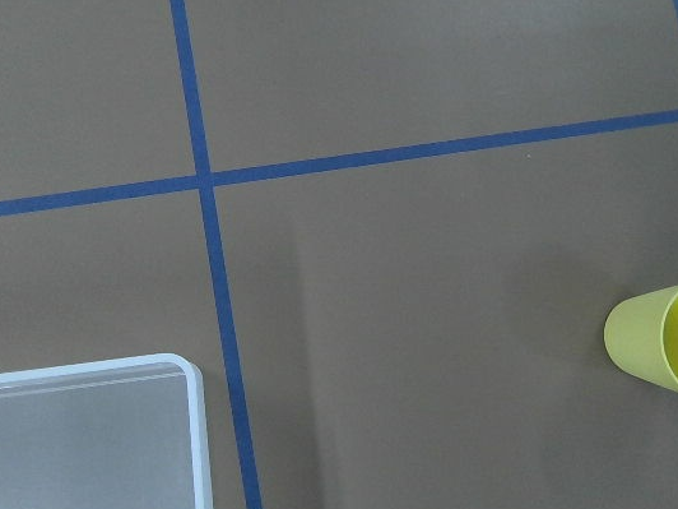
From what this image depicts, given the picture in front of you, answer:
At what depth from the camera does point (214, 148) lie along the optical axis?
423 mm

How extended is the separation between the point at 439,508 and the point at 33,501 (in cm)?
26.6

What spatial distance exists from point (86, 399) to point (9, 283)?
0.303ft

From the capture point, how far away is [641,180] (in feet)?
1.49

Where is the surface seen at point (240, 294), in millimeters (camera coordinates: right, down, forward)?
(-68, 27, 414)

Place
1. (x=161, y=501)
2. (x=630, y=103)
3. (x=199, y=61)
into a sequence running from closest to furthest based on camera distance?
(x=161, y=501) < (x=199, y=61) < (x=630, y=103)

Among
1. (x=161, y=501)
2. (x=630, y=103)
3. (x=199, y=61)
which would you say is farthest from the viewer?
(x=630, y=103)

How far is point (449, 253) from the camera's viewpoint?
432 millimetres

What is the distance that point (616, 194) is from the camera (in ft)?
1.48

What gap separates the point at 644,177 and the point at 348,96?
24.0 centimetres

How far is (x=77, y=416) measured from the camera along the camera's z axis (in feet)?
1.29

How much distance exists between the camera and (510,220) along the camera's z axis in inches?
17.32

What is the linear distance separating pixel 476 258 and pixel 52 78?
1.070 ft

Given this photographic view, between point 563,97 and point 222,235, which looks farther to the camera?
point 563,97

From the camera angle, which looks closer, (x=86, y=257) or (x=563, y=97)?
(x=86, y=257)

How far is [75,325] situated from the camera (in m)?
0.40

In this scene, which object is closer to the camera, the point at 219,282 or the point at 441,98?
the point at 219,282

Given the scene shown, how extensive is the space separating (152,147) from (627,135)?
361 mm

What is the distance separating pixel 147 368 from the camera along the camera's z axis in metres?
0.39

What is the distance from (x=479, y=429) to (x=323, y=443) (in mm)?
112

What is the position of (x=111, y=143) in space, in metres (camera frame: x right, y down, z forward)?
(-0.158, -0.077, 0.416)

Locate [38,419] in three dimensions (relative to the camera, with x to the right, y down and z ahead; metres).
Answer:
(-0.194, 0.106, 0.390)

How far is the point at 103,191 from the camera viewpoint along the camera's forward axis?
1.352 feet
